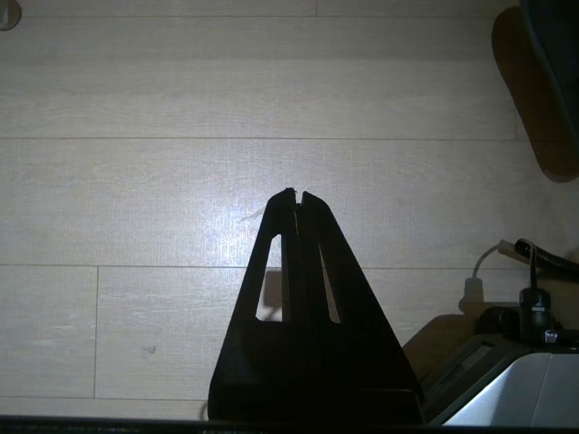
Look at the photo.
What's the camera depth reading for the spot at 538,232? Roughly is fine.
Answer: 0.63 m or so.
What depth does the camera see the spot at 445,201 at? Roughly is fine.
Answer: It's 0.62 m away.
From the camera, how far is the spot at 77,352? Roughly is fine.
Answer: Close to 0.56 m.
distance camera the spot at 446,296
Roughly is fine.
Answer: Its depth is about 0.61 m.
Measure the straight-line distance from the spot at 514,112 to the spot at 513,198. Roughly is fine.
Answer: Roughly 0.13 m in a straight line.
